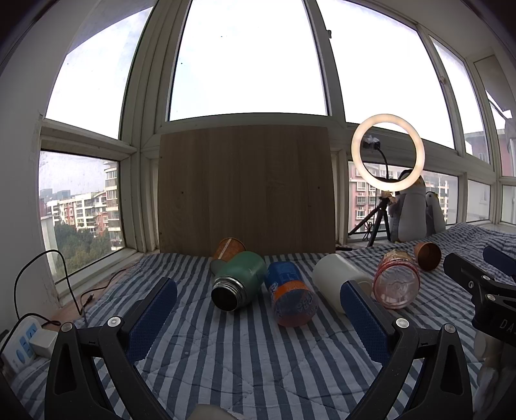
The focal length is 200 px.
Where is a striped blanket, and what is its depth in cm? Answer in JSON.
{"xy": [226, 362], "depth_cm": 18.3}
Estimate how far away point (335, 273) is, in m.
0.29
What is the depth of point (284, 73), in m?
0.58
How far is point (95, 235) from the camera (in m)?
0.46
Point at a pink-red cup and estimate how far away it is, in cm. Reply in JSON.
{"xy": [398, 284], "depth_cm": 23.8}
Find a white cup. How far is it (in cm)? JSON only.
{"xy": [335, 279], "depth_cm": 27.4}
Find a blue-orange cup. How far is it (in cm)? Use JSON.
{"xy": [290, 299], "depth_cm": 24.5}
